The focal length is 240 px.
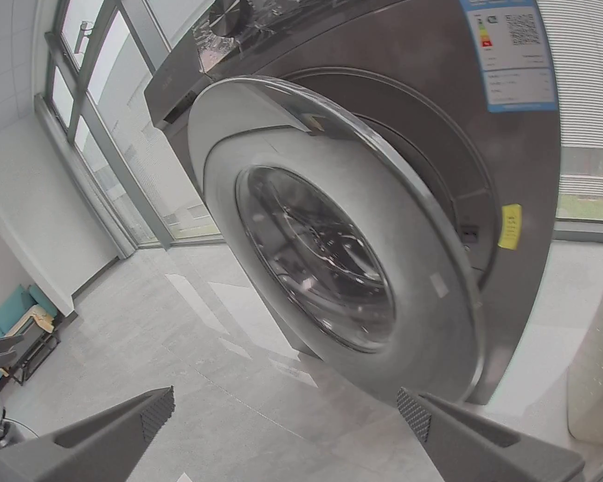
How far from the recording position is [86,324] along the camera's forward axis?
1616 millimetres

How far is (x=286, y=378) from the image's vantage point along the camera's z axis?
67.4cm

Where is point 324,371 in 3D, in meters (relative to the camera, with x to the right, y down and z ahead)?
(0.075, 0.387, 0.653)

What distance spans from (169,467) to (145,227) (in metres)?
2.886

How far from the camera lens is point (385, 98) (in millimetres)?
224

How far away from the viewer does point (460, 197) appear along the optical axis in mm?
242

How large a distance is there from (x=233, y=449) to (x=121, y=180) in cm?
259.8

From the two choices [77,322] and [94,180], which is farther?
[94,180]

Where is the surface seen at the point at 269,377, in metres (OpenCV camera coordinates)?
(-0.098, 0.439, 0.695)

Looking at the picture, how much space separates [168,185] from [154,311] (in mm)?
1149

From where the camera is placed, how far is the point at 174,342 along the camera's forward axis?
1022mm

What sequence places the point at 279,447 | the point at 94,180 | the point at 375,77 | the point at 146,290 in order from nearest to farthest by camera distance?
the point at 375,77 < the point at 279,447 < the point at 146,290 < the point at 94,180

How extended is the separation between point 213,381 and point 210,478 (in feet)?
1.136

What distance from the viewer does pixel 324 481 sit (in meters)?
0.384

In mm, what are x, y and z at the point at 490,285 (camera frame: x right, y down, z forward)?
(247, 51, 265)

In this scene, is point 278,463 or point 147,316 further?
point 147,316

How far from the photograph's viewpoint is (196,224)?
6.885 feet

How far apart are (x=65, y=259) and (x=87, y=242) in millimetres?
404

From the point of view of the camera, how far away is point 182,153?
43.8cm

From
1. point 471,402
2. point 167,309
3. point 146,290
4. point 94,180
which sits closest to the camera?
point 471,402

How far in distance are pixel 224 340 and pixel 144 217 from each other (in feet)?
6.673

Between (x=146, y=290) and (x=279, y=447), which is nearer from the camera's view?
(x=279, y=447)

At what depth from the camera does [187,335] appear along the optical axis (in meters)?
1.027
